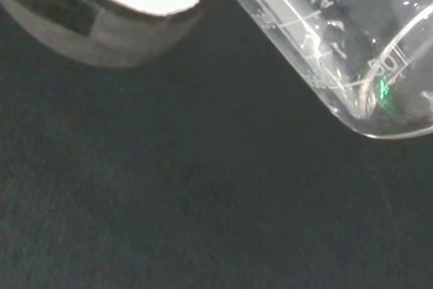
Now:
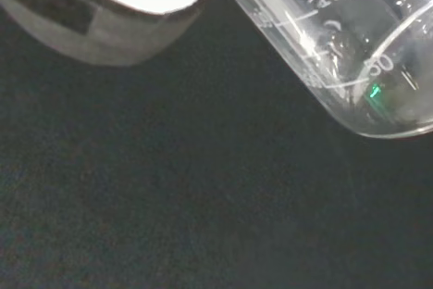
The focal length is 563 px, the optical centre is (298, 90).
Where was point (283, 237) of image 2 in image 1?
[320, 270]
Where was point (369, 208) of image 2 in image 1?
[411, 239]
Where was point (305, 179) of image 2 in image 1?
[340, 207]
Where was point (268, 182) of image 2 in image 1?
[301, 210]
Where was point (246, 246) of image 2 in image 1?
[281, 280]
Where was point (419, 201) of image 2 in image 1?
out of view
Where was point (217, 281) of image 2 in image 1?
out of view
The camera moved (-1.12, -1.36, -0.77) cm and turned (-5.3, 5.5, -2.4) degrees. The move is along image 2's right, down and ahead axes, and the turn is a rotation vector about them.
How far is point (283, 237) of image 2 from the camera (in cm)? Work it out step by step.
Same point in image 1: (320, 270)
Lens distortion: small
Corrected for the turn = (320, 270) rotated by (5.3, -5.5, 2.4) degrees = (260, 214)
Shift in x = 260 − 283 = -23 px
Pixels from centre = 260 − 298 = -38 px
Depth = (focal length × move right − pixels from centre × move ahead) / shift = (563 × (-1.12) − (-38) × (-0.77)) / (-23) = (-630.56 − 29.26) / (-23) = -659.82 / (-23) = 28.7 cm
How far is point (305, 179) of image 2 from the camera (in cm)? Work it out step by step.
Same point in image 1: (340, 207)
Lens distortion: small
Corrected for the turn = (340, 207) rotated by (5.3, -5.5, 2.4) degrees = (282, 154)
Shift in y = 154 − 179 = -25 px
Pixels from centre = 154 − 90 = 64 px
Depth = (focal length × move down − pixels from centre × move ahead) / shift = (563 × (-1.36) − 64 × (-0.77)) / (-25) = (-765.68 − (-49.28)) / (-25) = -716.4 / (-25) = 28.7 cm
